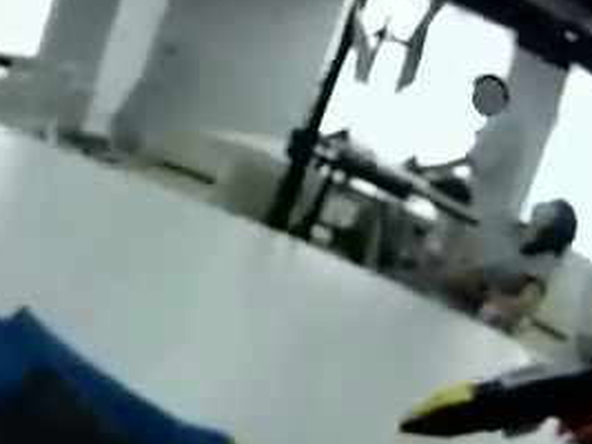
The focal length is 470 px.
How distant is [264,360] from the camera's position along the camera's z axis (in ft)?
1.027

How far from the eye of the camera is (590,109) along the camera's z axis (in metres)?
4.100

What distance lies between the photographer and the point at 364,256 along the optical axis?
2254mm

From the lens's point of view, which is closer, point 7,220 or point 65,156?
point 7,220

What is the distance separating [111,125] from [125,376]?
3992 millimetres

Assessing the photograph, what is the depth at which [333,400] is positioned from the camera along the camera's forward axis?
29.8cm

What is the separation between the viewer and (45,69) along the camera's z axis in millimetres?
2173

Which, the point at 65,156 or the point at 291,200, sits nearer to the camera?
the point at 65,156

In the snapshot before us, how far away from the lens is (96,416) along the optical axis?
0.187 m

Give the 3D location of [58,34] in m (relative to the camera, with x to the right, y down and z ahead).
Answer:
(-2.117, -1.857, 3.796)

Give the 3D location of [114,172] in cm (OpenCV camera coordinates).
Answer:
(-28.0, -8.4, 69.8)

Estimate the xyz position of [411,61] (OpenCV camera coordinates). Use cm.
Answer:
(44.4, -60.8, 167.2)

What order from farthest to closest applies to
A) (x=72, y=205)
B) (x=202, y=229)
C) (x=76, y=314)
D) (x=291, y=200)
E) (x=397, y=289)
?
(x=291, y=200), (x=397, y=289), (x=202, y=229), (x=72, y=205), (x=76, y=314)

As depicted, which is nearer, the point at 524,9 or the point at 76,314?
the point at 76,314

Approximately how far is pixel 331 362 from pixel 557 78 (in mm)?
4917

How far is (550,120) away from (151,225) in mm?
4753

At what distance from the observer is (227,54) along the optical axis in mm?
4547

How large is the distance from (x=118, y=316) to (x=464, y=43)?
470.7 cm

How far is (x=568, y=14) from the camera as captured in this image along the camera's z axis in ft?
11.358

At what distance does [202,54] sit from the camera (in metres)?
4.554

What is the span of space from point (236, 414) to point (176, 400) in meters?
0.035

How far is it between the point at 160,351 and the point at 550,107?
493.2 cm

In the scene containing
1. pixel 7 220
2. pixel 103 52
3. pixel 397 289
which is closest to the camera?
pixel 7 220
